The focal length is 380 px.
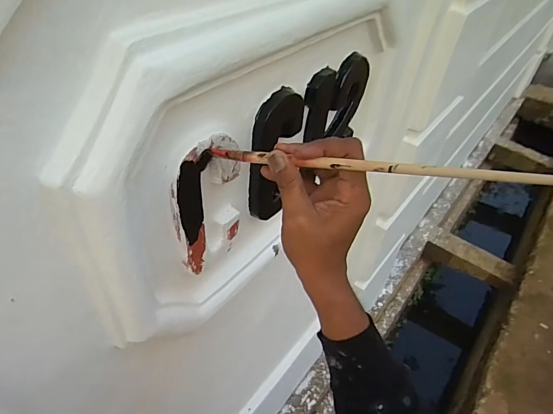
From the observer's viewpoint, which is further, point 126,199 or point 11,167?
point 126,199

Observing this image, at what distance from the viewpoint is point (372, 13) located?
55.6cm

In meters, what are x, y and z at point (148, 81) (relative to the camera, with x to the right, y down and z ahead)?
(-0.099, -0.096, 0.295)

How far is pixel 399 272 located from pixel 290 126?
149.6 cm

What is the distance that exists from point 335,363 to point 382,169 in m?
0.195

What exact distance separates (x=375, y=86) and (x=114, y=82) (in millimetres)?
523

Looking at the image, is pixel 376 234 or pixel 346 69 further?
pixel 376 234

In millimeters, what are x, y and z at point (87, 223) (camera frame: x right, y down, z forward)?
(-156, 14, 306)

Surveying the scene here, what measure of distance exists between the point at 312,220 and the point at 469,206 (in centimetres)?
246.8

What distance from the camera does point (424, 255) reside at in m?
2.059

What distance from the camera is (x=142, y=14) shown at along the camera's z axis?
0.300 m

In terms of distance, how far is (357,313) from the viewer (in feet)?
1.151

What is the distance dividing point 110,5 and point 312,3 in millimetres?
239

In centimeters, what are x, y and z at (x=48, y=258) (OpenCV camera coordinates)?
(-19.3, 4.4, 31.0)

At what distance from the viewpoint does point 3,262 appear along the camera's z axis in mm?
283

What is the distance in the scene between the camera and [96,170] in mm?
292

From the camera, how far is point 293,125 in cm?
50.5

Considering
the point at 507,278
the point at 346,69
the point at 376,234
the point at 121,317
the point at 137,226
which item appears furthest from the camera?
the point at 507,278

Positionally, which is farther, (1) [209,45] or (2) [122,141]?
(1) [209,45]

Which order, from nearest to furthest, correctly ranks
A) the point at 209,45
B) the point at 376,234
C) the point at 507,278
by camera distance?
1. the point at 209,45
2. the point at 376,234
3. the point at 507,278

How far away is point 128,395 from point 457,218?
2245mm

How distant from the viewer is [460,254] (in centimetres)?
194.2

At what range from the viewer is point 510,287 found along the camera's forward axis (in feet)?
5.715
